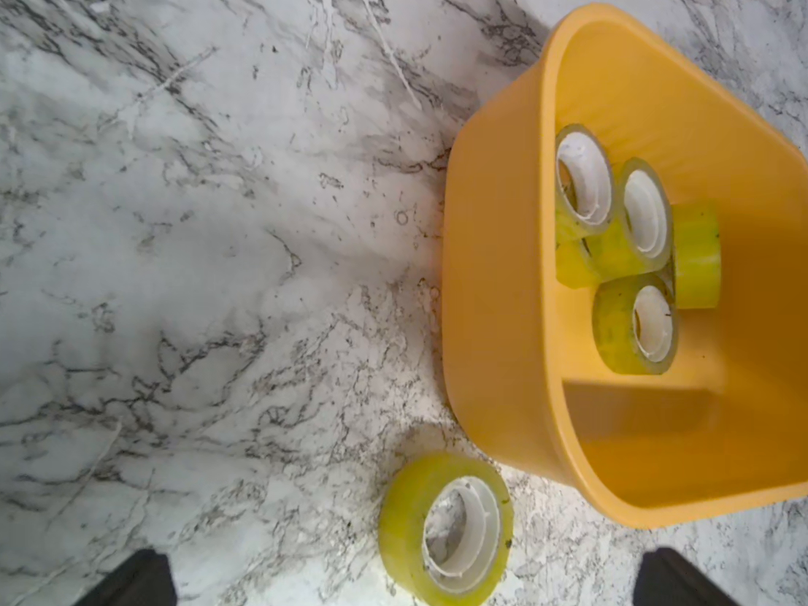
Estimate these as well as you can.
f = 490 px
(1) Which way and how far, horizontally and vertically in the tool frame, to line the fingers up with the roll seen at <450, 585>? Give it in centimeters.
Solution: You'd move 1.8 cm to the right and 6.6 cm down.
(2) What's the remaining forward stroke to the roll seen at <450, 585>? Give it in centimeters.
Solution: Still 4.2 cm.
